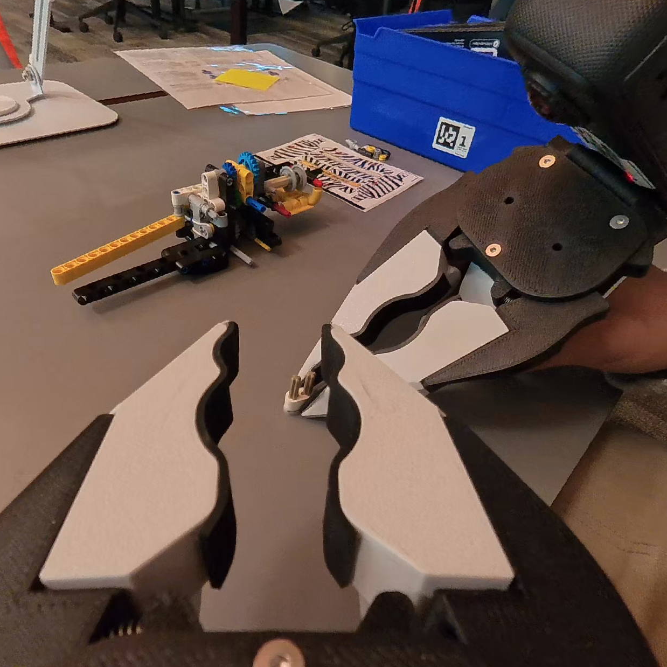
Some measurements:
Is point (111, 391) further back in the scene than the blue plastic bin at (414, 90)? (yes/no)
no
Is it the case that point (366, 170) lies farther from the camera than point (436, 394)? (yes/no)
yes
If you measured from the camera, would point (164, 268) or point (579, 176) be closer?
point (579, 176)
How much distance separates the camera from point (349, 329), in cm?
21.3
Give the depth of point (315, 401) relative to the camera. Use cm.
21.6
Give the 3D distance separating point (579, 176) and the blue plastic bin at (414, 90). Use cm.
34.9
